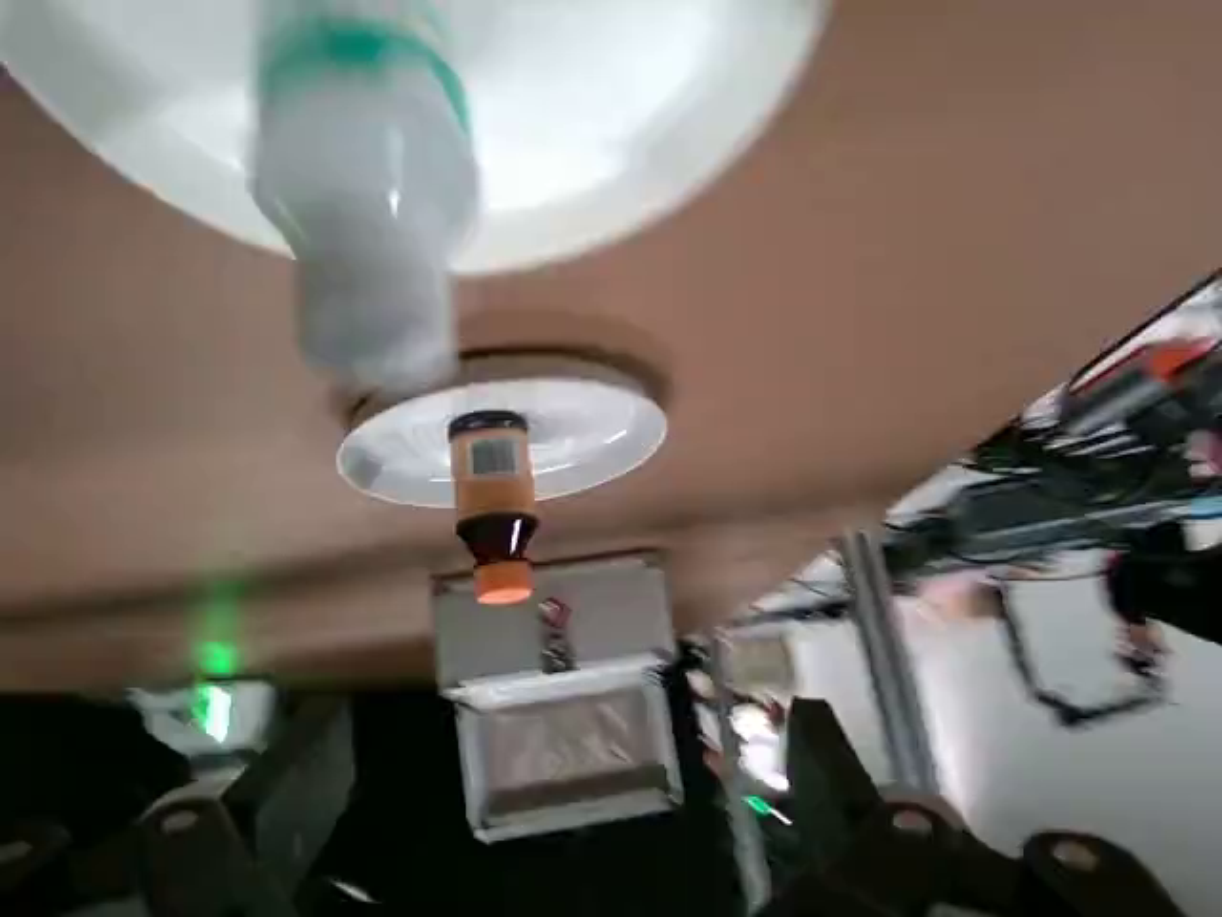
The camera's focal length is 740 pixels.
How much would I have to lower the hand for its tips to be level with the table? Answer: Roughly 0.169m
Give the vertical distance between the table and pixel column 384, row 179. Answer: Roughly 0.052m
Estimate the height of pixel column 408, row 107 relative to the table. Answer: Roughly 0.032m
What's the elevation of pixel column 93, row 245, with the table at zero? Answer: Roughly 0.000m
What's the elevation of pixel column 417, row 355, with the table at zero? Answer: Roughly 0.093m
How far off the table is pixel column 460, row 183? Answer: Roughly 0.046m
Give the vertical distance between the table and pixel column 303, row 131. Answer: Roughly 0.038m
